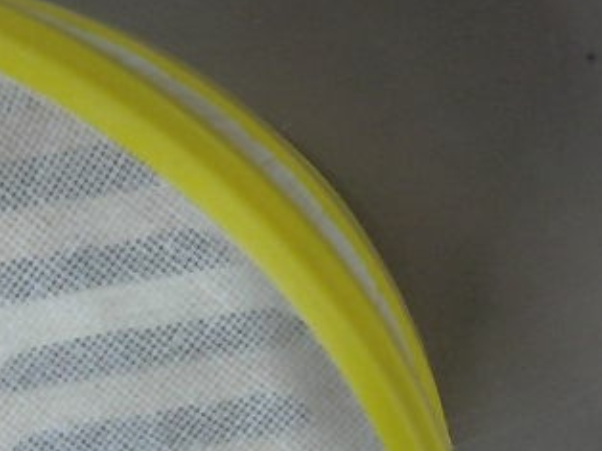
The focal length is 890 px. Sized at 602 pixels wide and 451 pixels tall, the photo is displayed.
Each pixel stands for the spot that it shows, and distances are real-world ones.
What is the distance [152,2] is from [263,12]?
29 mm

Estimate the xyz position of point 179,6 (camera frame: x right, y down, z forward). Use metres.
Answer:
(-0.032, -0.057, 0.243)

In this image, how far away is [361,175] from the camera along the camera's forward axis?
244 millimetres

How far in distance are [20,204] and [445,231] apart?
0.415 ft

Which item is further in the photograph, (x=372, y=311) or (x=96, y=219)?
(x=96, y=219)

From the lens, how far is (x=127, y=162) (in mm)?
147

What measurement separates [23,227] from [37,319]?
0.053 feet

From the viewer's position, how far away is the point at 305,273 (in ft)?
0.38

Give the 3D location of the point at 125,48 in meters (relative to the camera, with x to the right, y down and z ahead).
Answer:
(-0.025, -0.025, 0.135)

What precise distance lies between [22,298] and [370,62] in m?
0.12

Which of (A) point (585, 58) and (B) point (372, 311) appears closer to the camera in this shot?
(B) point (372, 311)

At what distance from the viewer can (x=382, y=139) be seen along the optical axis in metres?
0.24

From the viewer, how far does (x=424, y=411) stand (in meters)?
0.12

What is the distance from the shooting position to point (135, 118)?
0.376 ft

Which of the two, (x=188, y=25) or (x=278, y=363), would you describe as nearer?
(x=278, y=363)

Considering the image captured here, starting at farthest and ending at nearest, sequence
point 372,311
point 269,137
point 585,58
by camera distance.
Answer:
1. point 585,58
2. point 269,137
3. point 372,311

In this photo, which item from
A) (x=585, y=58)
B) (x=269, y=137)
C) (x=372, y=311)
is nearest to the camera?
(x=372, y=311)

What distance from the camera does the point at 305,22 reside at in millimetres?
241

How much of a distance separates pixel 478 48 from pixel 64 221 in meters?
0.13

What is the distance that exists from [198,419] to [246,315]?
0.02 meters

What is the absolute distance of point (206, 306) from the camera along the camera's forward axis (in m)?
0.15

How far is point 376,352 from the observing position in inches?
4.72

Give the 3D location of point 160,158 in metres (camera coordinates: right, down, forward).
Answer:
(-0.018, -0.008, 0.115)
